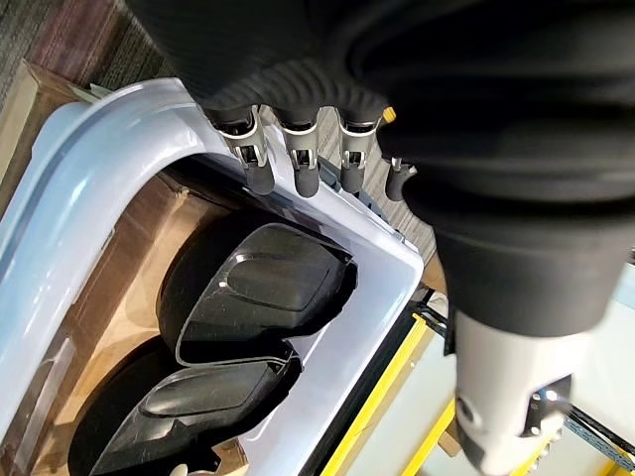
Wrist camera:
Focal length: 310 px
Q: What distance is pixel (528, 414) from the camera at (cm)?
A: 7 centimetres
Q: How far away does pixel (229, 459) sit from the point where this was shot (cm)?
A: 37 centimetres
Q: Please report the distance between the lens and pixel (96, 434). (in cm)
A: 22 centimetres
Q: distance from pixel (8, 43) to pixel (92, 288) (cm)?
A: 38 centimetres
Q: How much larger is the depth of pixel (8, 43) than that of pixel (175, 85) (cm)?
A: 23 centimetres
